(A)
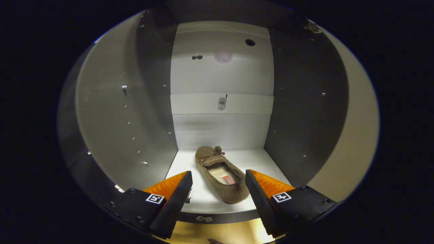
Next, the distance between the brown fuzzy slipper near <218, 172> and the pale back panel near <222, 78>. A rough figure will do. 31 centimeters.
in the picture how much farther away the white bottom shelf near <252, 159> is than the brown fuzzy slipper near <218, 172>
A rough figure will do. 7 centimeters.
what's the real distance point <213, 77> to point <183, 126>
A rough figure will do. 21 centimeters.
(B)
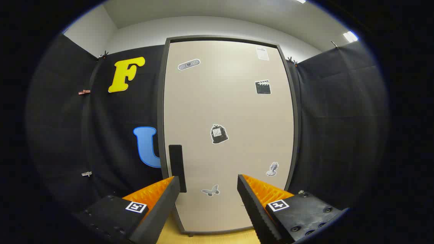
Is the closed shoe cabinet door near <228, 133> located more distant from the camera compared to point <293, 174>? No.
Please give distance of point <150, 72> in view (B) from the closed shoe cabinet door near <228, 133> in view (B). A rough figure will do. 72 centimeters.
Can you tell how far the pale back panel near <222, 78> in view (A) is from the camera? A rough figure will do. 31 centimeters.
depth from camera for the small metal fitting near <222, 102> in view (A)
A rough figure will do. 34 centimeters.
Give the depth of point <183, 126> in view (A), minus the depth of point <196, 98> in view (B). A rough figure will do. 8 centimeters.
